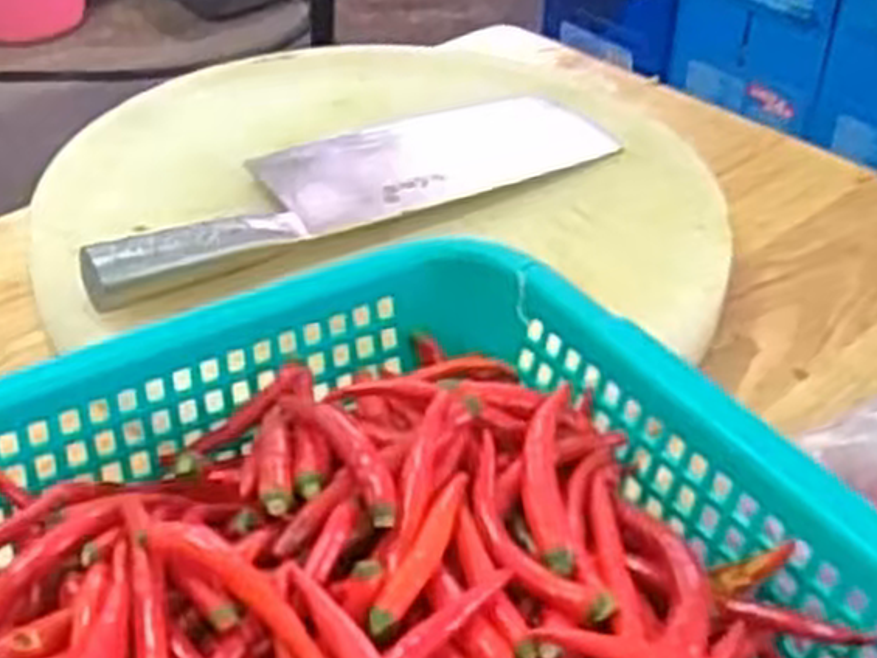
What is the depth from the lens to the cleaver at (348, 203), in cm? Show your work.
Edge pixels: (79, 270), (586, 117)
Actual size across the line of sight ≈ 28.7 cm
Size in pixels = sqrt((586 - 79)^2 + (270 - 117)^2) = 530 px
Focal length ≈ 1240 px
Depth = focal length * actual size / size in pixels = 1240 * 28.7 / 530 = 67.1 cm
